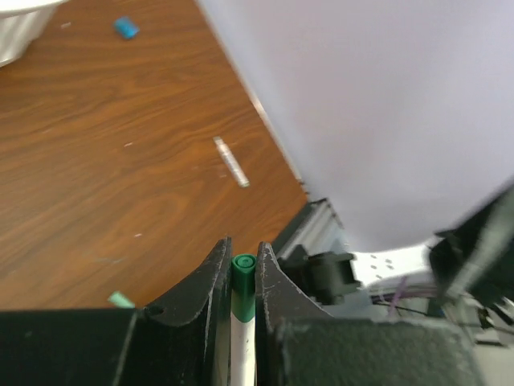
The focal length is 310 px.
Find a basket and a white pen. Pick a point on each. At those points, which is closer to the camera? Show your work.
Basket: pixel (22, 16), depth ~ 29.8 cm
White pen: pixel (223, 150), depth ~ 61.8 cm
Depths: 29.8 < 61.8
Closer to the camera: basket
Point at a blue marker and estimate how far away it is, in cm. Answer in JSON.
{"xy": [124, 24], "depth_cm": 52.4}
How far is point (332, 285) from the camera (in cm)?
51.5
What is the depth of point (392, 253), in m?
0.550
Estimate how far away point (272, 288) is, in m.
0.093
